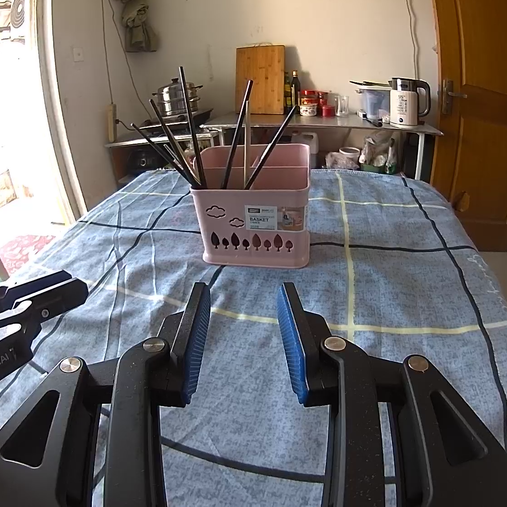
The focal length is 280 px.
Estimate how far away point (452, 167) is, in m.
1.162
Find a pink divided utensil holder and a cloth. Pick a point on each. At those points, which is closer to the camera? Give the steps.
Pink divided utensil holder: at (257, 226), depth ≈ 34.6 cm
Cloth: at (396, 276), depth ≈ 30.8 cm
Compare the depths: 30.8 < 34.6
Closer to the camera: cloth
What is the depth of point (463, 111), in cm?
100.3
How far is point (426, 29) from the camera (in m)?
1.104
